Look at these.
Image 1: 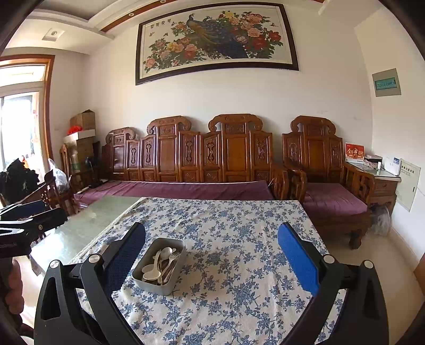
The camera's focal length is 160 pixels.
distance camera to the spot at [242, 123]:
4.9ft
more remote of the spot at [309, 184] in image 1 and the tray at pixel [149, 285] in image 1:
the spot at [309, 184] in image 1
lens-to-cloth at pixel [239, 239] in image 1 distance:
2.0ft
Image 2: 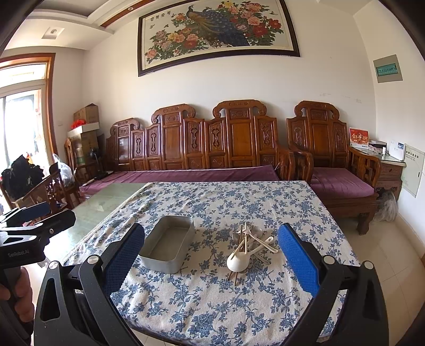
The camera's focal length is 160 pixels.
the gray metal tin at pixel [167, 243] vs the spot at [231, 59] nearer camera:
the gray metal tin at pixel [167, 243]
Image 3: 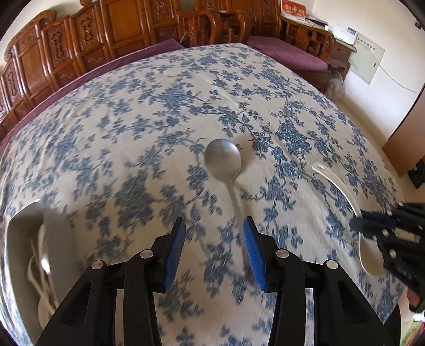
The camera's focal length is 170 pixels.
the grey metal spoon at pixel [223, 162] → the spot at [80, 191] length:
0.7ft
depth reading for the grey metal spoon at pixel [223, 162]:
0.6ft
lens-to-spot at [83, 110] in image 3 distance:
0.9ft
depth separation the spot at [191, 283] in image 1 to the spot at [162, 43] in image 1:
3.1ft
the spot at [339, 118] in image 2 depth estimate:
4.0ft
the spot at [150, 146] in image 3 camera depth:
0.7ft
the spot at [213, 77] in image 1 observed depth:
4.7ft
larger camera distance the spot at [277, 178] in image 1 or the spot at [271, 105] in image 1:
the spot at [271, 105] in image 1
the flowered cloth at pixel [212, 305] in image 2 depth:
0.9ft
